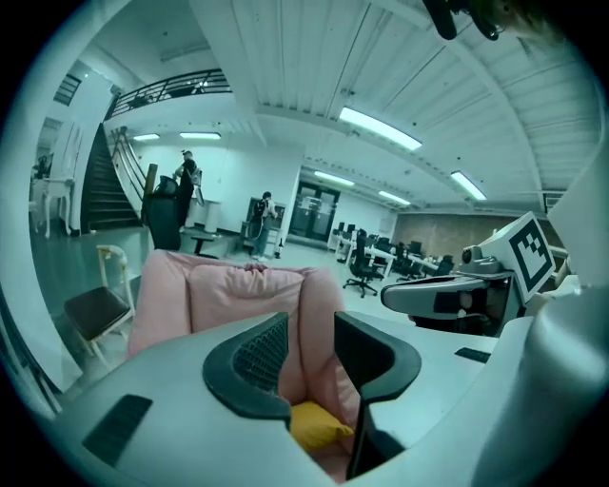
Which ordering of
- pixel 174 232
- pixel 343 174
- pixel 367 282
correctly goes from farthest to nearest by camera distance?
pixel 343 174 > pixel 367 282 > pixel 174 232

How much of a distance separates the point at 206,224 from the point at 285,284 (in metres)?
3.40

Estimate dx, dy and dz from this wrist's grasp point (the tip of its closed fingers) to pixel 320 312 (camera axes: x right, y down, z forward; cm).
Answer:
(3.2, 18.6, 34.9)

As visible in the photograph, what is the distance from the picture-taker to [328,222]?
14.765 ft

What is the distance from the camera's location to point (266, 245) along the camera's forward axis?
3.12 m

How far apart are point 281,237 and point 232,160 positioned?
2.35m

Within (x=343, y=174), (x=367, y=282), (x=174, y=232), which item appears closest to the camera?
(x=174, y=232)

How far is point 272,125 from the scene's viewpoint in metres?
2.52

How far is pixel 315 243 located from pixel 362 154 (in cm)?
284.6

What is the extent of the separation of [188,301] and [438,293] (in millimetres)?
504

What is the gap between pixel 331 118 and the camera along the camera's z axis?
2014 millimetres

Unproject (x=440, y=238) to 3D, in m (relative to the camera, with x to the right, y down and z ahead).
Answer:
(4.145, -0.121, 3.603)

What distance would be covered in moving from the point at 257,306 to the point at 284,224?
10.388ft

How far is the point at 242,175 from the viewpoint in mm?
3206

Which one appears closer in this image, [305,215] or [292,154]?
[292,154]

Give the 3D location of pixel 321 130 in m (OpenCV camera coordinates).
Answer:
(0.254, -2.239, 2.459)

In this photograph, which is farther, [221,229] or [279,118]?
[221,229]

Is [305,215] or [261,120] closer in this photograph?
[261,120]

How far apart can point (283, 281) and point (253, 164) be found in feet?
12.04

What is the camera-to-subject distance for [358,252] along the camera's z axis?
8.285 ft

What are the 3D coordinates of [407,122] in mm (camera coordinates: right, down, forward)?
(1483, -1798, 1513)

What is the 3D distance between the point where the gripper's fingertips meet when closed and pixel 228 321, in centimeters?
37.1

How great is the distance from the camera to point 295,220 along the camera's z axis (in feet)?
14.64

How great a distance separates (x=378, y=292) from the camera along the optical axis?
2.74 m

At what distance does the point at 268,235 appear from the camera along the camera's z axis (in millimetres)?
2944

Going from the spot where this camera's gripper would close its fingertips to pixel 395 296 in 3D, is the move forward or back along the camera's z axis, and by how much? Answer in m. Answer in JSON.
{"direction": "forward", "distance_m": 0.022}

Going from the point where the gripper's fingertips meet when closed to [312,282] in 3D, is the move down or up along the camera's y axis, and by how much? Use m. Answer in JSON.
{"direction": "down", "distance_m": 0.097}
